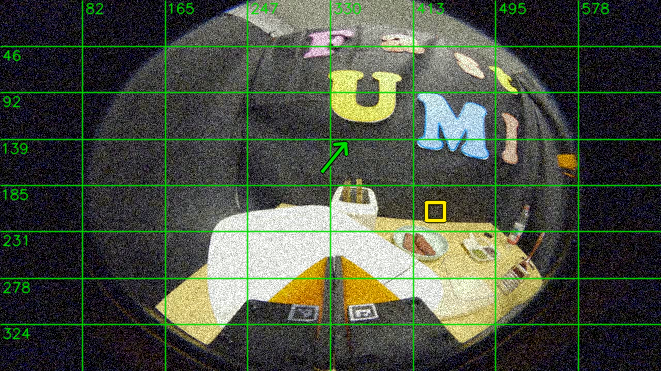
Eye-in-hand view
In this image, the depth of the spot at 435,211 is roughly 67.8 centimeters.
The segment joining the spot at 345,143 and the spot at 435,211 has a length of 56.5 centimeters.
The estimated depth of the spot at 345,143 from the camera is 71.2 centimeters.
